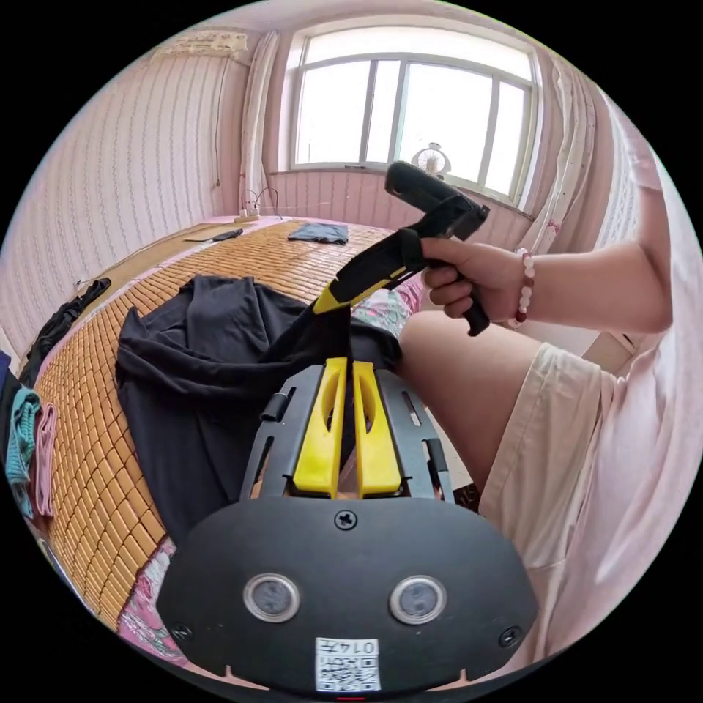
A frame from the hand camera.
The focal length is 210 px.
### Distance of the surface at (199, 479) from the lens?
14.7 centimetres

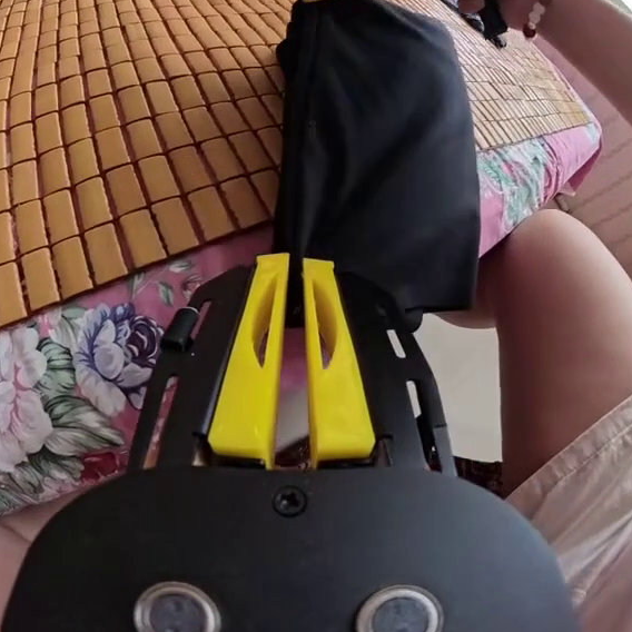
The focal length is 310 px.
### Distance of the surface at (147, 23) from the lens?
18.5 centimetres

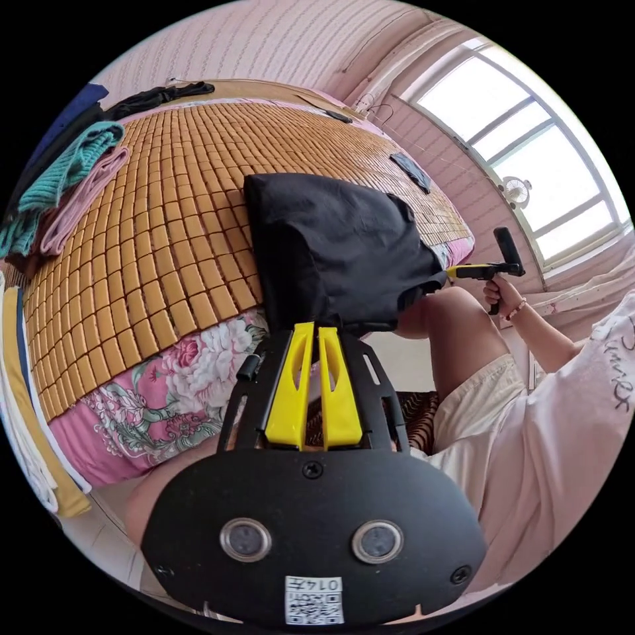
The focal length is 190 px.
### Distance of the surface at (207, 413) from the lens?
15.2 centimetres

